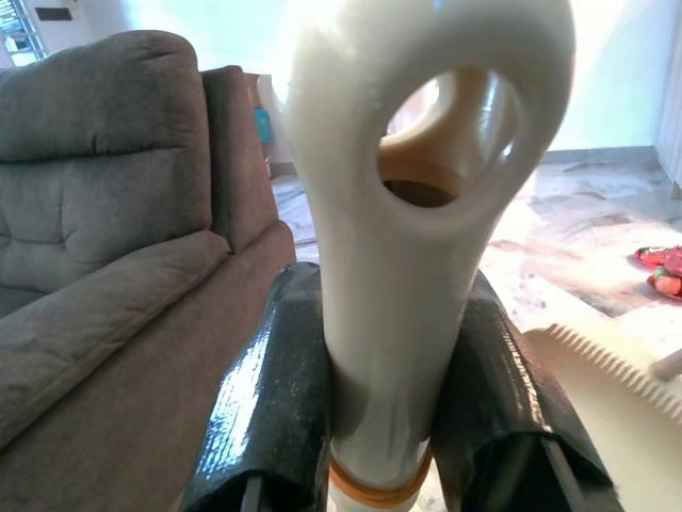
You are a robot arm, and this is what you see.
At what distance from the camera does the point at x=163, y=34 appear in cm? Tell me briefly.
The point at x=163, y=34 sits about 84.1 centimetres away.

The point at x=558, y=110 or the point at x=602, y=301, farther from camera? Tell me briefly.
The point at x=602, y=301, it's more distant.

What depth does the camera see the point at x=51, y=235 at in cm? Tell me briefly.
Around 97.6 centimetres.

